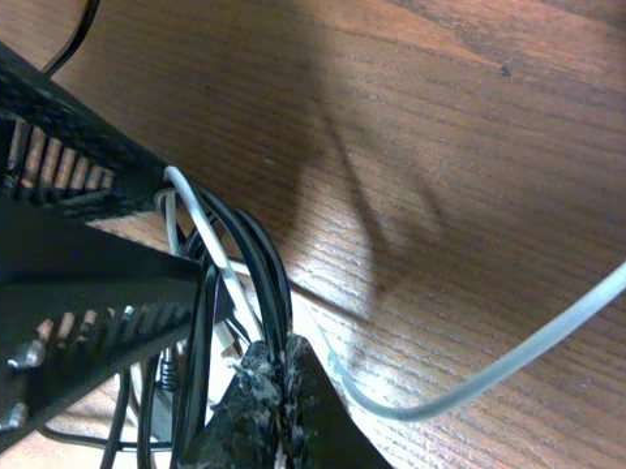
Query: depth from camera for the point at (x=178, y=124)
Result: Approx. 0.160 metres
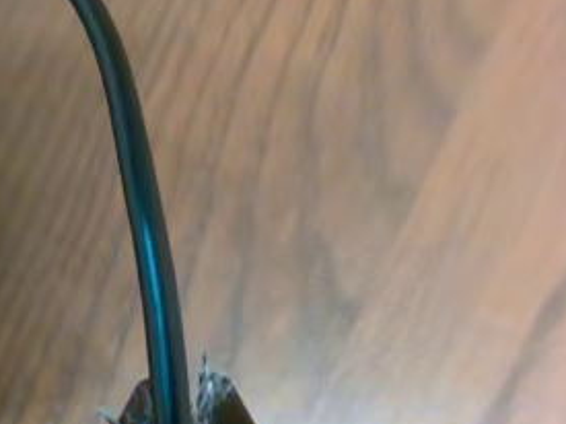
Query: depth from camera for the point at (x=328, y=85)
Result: Approx. 0.188 metres
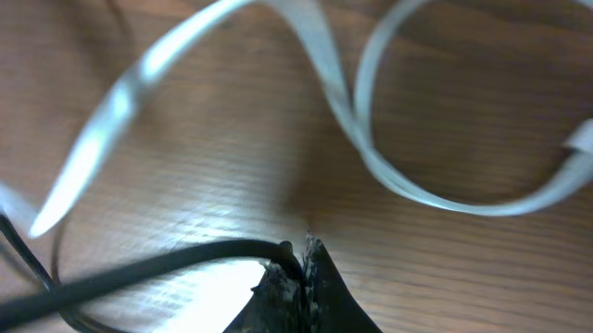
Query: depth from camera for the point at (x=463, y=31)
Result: Approx. 0.128 metres
